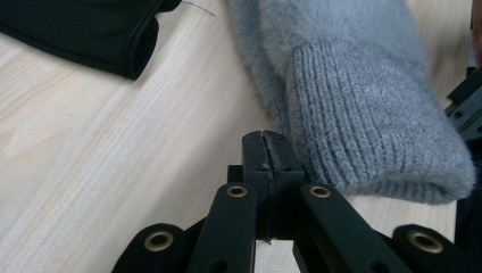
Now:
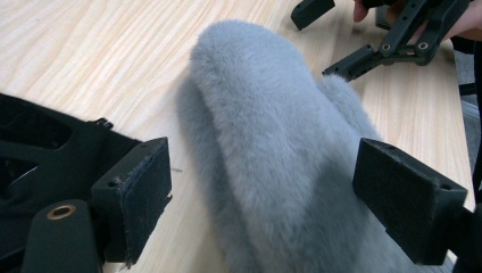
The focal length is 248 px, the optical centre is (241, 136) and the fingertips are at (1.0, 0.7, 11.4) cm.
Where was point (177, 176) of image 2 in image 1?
[210, 19]
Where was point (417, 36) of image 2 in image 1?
out of view
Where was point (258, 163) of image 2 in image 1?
out of view
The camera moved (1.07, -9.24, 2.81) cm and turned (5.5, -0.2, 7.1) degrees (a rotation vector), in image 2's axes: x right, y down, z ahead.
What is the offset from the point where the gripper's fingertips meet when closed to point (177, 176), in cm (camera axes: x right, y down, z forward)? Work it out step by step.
Same point in image 1: (210, 19)
Lens distortion: small
Without the rotation = (210, 19) rotated by (-5.5, 0.2, -7.1) degrees = (200, 51)
Disparity in y = 51 - 176 = -125 px
Pixels from centre = 51 - 136 = -85 px
Depth = (focal length * move down - pixels from centre * move ahead) / disparity = (248 * (-9.24) - (-85) * 2.81) / (-125) = (-2291.52 - (-238.85)) / (-125) = -2052.67 / (-125) = 16.4 cm
Right of the camera = (x - centre x) * depth / focal length = (177 - 241) * 16.4 / 248 = -4.2 cm
Down from the camera = (y - centre y) * depth / focal length = (176 - 136) * 16.4 / 248 = 2.6 cm
Offset = (right, down, depth) - fingertips = (-4.2, 2.6, 16.4) - (1.0, 0.7, 11.4) = (-5.2, 1.9, 5.0) cm
Would the fingertips close on that exact spot? no
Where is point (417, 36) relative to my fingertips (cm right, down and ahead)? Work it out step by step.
Same point in image 1: out of view, so can't triangulate
Depth: about 17.6 cm
Right of the camera: about 12.7 cm
Down from the camera: about -7.2 cm
Offset = (right, down, depth) - fingertips = (12.7, -7.2, 17.6) - (1.0, 0.7, 11.4) = (11.7, -7.9, 6.2) cm
Would the fingertips close on that exact spot? no
